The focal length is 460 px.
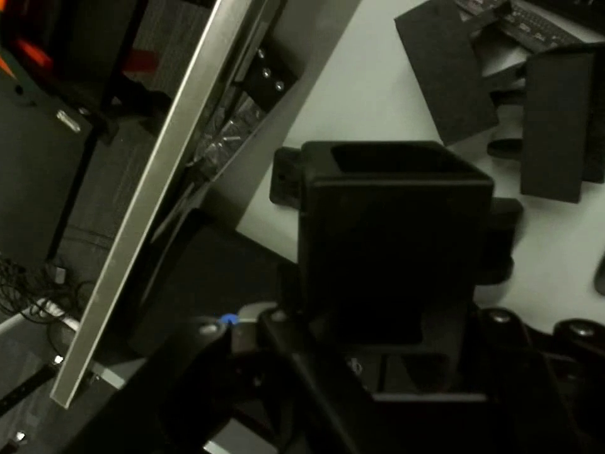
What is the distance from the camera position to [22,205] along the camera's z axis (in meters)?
0.395

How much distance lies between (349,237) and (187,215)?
236 mm

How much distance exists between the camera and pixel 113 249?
30.0 centimetres

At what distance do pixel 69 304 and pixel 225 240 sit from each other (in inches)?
54.82

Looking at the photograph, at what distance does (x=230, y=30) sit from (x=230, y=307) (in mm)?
190

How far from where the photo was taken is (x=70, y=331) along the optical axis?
154.4 cm

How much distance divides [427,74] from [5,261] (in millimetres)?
1641

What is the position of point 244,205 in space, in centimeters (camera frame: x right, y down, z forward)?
(-4.4, -1.6, 34.8)

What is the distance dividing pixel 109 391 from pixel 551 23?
67.54 inches

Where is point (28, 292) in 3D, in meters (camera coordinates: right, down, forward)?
(-0.918, 0.220, 1.498)

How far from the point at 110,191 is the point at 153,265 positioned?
3.631ft

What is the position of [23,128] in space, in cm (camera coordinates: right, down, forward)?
(-22.9, -8.1, 36.8)

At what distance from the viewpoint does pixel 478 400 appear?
3.87 inches

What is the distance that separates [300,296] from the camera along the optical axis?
0.139 meters

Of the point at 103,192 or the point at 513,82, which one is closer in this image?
the point at 513,82

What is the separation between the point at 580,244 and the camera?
0.305 metres

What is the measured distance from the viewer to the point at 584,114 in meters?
0.239

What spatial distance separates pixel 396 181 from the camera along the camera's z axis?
0.113 m

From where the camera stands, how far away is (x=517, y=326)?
12.5 cm

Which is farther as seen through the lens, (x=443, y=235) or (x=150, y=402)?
(x=443, y=235)

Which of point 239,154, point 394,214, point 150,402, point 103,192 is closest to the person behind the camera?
point 150,402

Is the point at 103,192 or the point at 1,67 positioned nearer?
the point at 1,67

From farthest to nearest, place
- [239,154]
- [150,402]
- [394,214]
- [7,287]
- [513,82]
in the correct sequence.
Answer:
[7,287] → [239,154] → [513,82] → [394,214] → [150,402]
